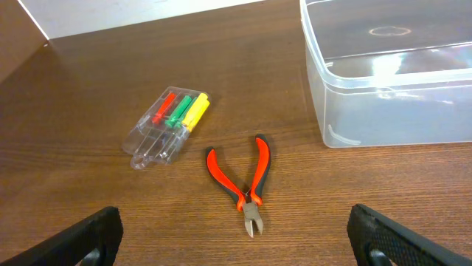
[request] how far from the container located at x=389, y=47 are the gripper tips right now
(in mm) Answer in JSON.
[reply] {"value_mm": 344}
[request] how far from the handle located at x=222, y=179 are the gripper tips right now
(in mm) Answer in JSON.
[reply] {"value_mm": 147}
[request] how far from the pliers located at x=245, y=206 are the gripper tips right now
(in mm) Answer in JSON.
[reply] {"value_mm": 130}
